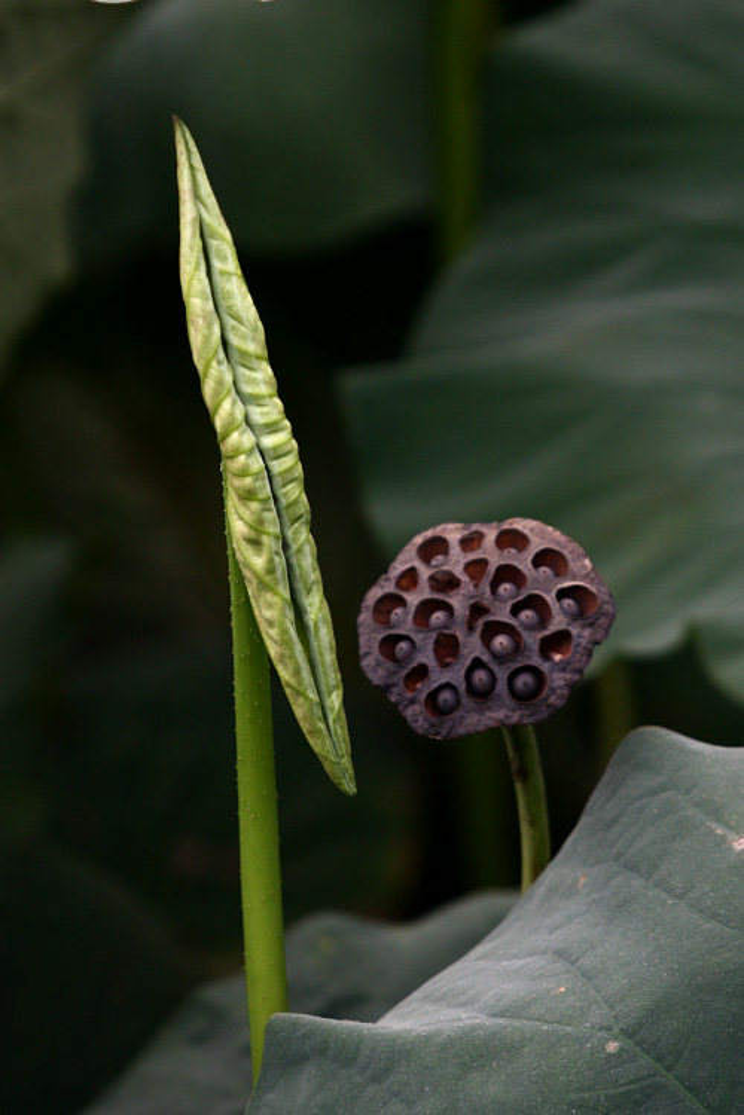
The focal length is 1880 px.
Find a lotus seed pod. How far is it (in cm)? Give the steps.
Pixel: (484, 626)
Edge pixels: (365, 671), (603, 582)
Apparent span = √((603 - 365)² + (671 - 582)²) = 254 px
Actual span ≈ 9.5 cm
Depth = focal length × actual span / apparent span = 1880 × 9.5 / 254 = 70.3 cm
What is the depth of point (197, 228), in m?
0.643
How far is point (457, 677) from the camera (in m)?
0.698
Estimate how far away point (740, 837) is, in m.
0.705
